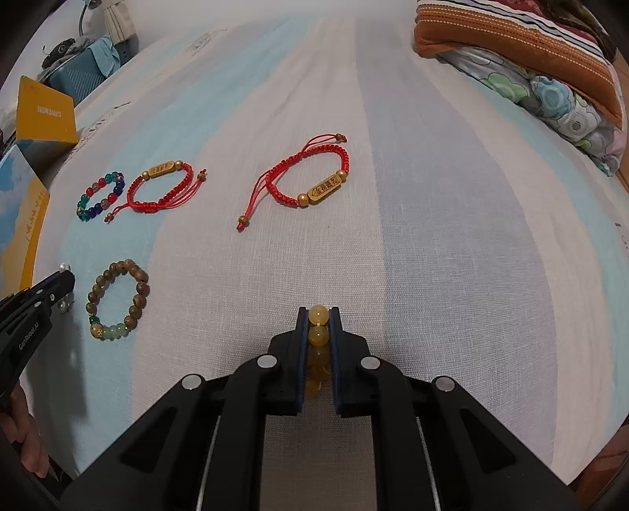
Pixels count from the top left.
What is the true 3D distance from the surface at x=282, y=280 to the surface at x=366, y=291? Roughly is fine.
2 inches
So how far away from us is the amber beads at x=317, y=334 in this picture?
1) 1 inch 2) 4 inches 3) 2 inches
2
How far into the scene is the surface at x=366, y=291, counting from the camera?
1) 9 inches 2) 5 inches 3) 3 inches
2
Depth of the surface at x=188, y=301 from the viewer?
1) 2 inches 2) 5 inches
2
Tell me the distance from the camera to the surface at x=494, y=218.
1) 3 inches 2) 6 inches
2
From where this photo was taken, how far away is the surface at x=197, y=351?
1) 4 inches 2) 15 inches 3) 8 inches 4) 2 inches
1
Give the depth of the surface at x=282, y=280 relative to the camera.
1) 11 inches 2) 5 inches 3) 2 inches
2
